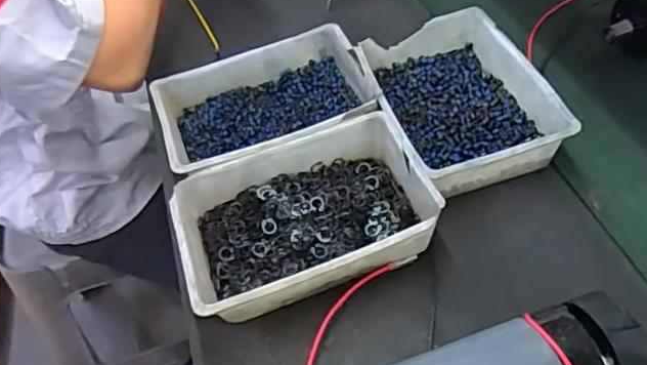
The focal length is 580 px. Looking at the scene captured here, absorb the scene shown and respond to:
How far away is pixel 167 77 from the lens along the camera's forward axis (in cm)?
60.9

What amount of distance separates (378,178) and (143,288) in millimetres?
1106

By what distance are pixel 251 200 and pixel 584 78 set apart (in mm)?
378

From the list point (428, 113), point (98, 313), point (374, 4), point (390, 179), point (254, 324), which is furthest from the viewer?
point (98, 313)

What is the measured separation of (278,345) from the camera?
0.45 m

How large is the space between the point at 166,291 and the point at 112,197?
727 millimetres

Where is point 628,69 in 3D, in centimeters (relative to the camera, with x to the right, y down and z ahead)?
(32.0, -11.8, 61.7)

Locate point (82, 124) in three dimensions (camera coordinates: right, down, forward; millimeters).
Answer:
(-301, -72, 730)

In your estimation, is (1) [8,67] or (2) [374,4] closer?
(1) [8,67]

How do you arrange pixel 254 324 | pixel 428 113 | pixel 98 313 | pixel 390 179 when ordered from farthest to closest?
pixel 98 313
pixel 428 113
pixel 390 179
pixel 254 324

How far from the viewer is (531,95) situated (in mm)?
545

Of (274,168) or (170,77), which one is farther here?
(170,77)

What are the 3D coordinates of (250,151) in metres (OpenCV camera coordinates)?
(-0.065, -0.027, 0.516)

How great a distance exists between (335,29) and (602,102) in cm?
28.5

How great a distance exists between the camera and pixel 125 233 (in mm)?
835

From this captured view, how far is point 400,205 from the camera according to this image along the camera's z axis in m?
0.51

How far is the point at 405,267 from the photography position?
0.48 metres

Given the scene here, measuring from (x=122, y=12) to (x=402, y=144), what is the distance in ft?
1.09

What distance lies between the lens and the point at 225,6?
82.6 cm

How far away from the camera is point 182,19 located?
77.5 cm

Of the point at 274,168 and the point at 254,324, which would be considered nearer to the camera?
the point at 254,324

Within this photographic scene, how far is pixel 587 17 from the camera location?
2.215ft

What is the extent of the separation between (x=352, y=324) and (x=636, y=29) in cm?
43.6
